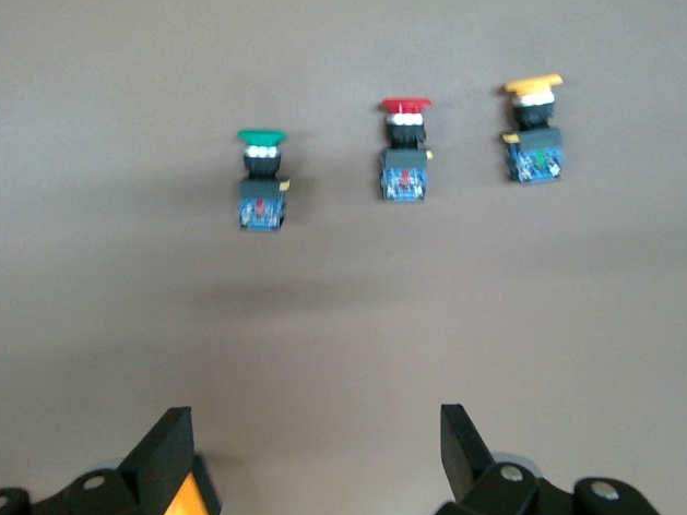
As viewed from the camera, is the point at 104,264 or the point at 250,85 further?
the point at 104,264

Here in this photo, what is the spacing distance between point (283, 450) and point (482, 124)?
361 millimetres

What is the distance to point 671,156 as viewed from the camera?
34.6cm

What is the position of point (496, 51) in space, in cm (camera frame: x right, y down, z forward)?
(11.8, -15.9, 32.5)

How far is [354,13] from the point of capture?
0.319m

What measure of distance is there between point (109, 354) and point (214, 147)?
0.223 m

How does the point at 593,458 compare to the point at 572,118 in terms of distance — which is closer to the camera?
the point at 572,118

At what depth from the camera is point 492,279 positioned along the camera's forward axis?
1.236 feet

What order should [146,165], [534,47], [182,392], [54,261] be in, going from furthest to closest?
[182,392]
[54,261]
[146,165]
[534,47]

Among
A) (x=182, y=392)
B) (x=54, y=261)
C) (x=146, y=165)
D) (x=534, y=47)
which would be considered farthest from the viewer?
(x=182, y=392)

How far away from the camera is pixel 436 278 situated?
37.7cm

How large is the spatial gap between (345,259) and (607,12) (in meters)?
0.278

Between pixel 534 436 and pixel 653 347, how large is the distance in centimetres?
14.1

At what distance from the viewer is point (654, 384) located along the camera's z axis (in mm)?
404

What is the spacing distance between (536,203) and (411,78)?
149 mm

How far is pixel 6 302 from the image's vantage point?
1.271 ft

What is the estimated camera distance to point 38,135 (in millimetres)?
346

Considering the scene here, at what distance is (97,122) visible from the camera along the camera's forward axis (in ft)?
1.126

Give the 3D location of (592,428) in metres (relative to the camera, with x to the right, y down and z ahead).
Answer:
(0.250, 0.171, 0.418)

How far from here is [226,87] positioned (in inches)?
13.18

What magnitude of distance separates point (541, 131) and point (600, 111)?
6.3cm

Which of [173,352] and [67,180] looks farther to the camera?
[173,352]

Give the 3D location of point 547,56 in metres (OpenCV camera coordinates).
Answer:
(0.159, -0.157, 0.326)
